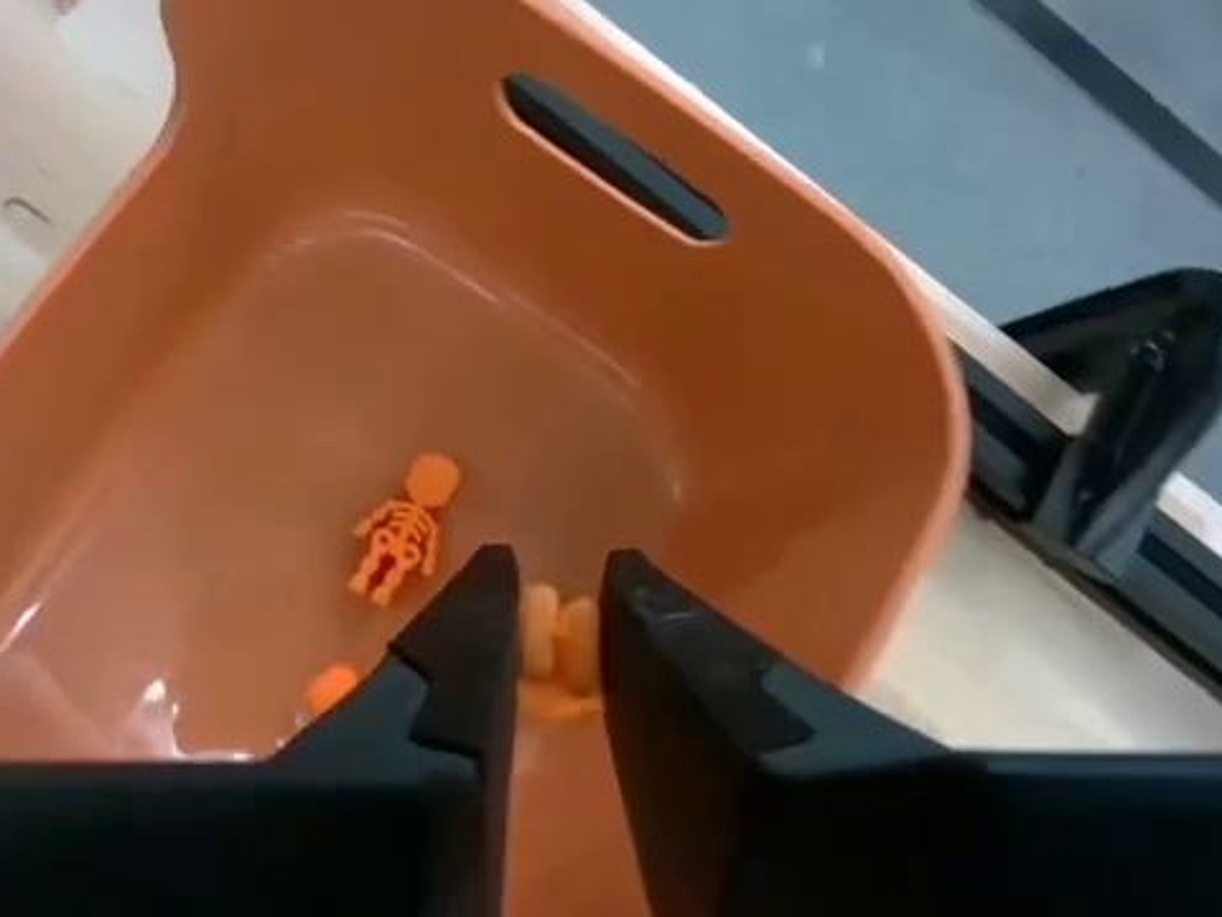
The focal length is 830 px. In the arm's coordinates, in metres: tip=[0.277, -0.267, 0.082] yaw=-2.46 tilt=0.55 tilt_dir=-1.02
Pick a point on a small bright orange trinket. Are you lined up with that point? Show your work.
Small bright orange trinket: at (558, 645)
Where the gripper would land: (511, 599)
Error right in the picture ≈ -0.001 m
Error up in the picture ≈ -0.007 m
Picture right, in the arm's axes = (cos(yaw), sin(yaw)) = (cos(-2.46), sin(-2.46)) = (-0.777, -0.630)
Picture up, in the arm's axes = (-sin(yaw), cos(yaw)) = (0.630, -0.777)
Move = error right × picture right + error up × picture up = -0.001 × (-0.777, -0.630) + (-0.007) × (0.630, -0.777) = (-0.004, 0.006) m
Target = tip + move = (0.277, -0.267) + (-0.004, 0.006) = (0.273, -0.261) m
Distance to move = √((-0.004)² + 0.006²) = 0.007 m
Lined up (within 0.02 m)? 0.007 < 0.02, so yes
